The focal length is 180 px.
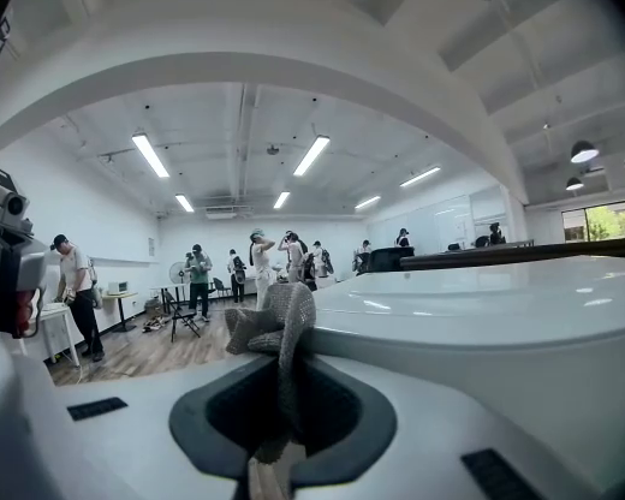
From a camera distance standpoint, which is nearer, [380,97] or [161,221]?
[380,97]

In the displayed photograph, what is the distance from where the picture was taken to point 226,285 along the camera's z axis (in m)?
5.432

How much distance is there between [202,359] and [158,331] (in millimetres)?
1723

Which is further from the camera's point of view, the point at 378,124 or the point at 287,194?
the point at 287,194

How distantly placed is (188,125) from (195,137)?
0.330 metres

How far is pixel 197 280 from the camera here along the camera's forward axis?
3190mm

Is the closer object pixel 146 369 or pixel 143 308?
pixel 146 369

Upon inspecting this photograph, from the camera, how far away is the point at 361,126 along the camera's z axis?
3337mm

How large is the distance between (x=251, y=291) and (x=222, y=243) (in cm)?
188.8

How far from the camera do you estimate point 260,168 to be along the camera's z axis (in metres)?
4.306

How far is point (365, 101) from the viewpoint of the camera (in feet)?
3.712

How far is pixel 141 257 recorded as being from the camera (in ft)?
12.251

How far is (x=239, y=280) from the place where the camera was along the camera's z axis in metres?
4.753

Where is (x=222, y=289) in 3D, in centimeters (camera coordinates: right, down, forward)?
(-281.1, 123.1, 520.5)

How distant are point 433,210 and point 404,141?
223.1 centimetres

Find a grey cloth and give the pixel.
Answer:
[275,316]

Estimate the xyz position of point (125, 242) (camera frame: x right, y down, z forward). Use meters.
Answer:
(-4.483, -0.241, 3.074)

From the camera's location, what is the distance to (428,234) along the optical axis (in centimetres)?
499.0
